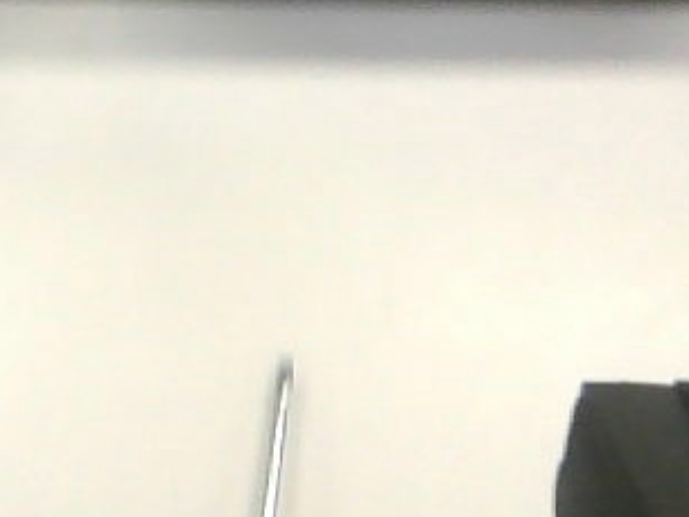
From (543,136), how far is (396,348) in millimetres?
150

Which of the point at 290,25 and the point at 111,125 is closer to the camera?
the point at 111,125

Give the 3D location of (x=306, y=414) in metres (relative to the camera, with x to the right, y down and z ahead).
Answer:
(-0.016, 0.065, 0.473)

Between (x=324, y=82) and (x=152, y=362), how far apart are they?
0.622 ft

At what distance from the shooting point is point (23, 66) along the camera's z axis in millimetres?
585

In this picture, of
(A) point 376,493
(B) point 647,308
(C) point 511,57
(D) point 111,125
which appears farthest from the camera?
(C) point 511,57

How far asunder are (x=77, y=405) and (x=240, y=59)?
219mm

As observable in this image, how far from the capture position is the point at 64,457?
454mm

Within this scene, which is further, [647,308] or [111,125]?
[111,125]

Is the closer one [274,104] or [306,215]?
[306,215]

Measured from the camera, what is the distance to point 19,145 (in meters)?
0.551

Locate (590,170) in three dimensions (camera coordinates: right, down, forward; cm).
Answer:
(12.1, -4.4, 56.2)

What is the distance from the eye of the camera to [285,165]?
553 millimetres

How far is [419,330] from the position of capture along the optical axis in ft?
1.641

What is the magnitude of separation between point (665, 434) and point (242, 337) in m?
0.395

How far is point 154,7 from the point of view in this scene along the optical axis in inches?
24.38

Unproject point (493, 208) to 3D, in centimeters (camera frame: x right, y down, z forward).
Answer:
(7.1, -2.4, 54.4)

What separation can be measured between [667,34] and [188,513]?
37.3cm

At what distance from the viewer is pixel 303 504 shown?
0.449 metres

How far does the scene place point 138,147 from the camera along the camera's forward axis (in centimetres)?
55.4

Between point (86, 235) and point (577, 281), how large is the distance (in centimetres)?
22.7

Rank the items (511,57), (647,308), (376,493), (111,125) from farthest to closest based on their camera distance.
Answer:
(511,57), (111,125), (647,308), (376,493)

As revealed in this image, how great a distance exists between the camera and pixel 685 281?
52.5 cm
